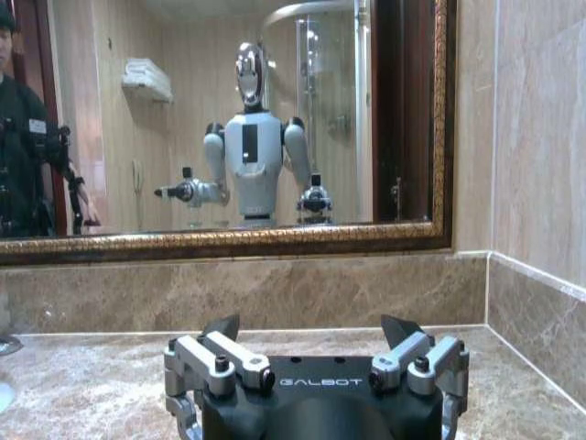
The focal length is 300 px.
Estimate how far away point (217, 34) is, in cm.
301.4
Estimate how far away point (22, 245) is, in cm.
66.9
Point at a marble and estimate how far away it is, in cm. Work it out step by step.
Location: (320, 292)
Opposite edges: (8, 299), (484, 288)
Span in the image = sqrt((484 - 8)**2 + (299 - 288)**2) = 476 px
Actual span ~ 107.1 cm
Depth = focal length * actual span / span in the image = 300 * 107.1 / 476 = 67.5 cm
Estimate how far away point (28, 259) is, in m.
0.682
